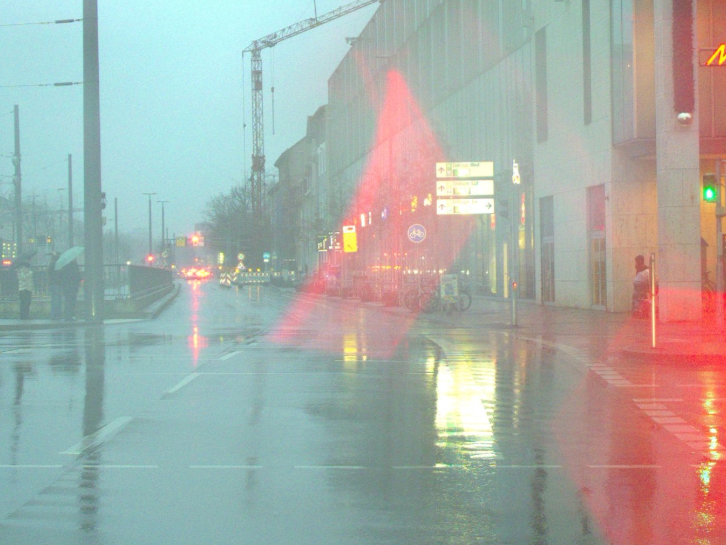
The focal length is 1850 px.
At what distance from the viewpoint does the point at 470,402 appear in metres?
57.0

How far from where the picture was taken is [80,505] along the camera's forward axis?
11.2 meters

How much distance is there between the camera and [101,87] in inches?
1793

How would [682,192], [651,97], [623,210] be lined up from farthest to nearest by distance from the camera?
[623,210]
[651,97]
[682,192]

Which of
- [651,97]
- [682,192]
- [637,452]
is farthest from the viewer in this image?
[637,452]

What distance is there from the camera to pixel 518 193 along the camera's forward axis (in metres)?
56.8

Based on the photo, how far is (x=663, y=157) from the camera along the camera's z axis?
5090 cm

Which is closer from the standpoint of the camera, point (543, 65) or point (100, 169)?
point (100, 169)

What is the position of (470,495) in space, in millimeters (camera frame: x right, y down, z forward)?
(3285, 6782, 56693)

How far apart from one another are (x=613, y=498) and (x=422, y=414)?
7051 mm

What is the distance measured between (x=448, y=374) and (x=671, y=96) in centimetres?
1412

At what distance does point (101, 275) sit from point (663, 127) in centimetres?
1510

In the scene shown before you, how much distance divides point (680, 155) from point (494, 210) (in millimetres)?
12163

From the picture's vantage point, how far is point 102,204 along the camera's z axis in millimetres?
45496

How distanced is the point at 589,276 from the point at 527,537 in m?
8.10

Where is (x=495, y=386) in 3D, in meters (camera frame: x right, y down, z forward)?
(4.08, 3.48, 57.01)

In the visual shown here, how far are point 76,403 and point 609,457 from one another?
855 inches

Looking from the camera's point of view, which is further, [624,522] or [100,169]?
[624,522]

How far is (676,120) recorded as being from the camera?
150ft

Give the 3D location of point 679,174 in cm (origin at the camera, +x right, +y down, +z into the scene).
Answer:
(771, -238, 4531)

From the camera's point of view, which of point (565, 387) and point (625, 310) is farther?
point (565, 387)

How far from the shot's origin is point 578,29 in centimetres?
5753

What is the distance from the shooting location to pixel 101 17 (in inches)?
1789
